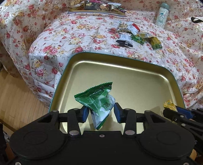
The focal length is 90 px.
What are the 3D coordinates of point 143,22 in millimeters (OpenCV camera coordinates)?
(223, -328, 409)

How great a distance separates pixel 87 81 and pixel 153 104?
7.13 inches

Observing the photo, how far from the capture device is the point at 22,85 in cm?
75.5

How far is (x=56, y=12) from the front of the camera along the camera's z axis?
1.154 feet

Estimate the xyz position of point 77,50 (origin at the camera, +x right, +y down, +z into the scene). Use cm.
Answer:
(-6.9, -8.8, 24.1)

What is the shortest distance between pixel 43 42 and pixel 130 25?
0.334 m

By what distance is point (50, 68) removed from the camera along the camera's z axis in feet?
0.869

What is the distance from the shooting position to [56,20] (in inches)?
13.51

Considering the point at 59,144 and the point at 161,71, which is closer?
the point at 59,144

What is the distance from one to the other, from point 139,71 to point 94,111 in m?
0.200

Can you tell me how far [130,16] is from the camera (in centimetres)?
41.3

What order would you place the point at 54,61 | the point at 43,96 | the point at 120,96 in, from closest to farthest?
the point at 120,96
the point at 54,61
the point at 43,96

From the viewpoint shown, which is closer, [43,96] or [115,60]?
[115,60]

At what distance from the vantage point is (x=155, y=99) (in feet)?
0.743

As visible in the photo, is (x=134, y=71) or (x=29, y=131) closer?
(x=29, y=131)

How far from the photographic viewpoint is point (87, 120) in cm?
18.4

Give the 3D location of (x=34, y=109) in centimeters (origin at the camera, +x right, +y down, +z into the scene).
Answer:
(-60.8, 24.1, 66.7)

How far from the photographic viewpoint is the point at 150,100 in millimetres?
223

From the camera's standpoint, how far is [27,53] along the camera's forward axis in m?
0.263

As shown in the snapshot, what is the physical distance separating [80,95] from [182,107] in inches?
10.20

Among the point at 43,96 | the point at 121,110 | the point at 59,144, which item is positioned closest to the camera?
the point at 59,144

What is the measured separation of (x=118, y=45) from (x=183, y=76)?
27.3 cm

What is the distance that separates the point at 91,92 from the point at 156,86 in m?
0.208
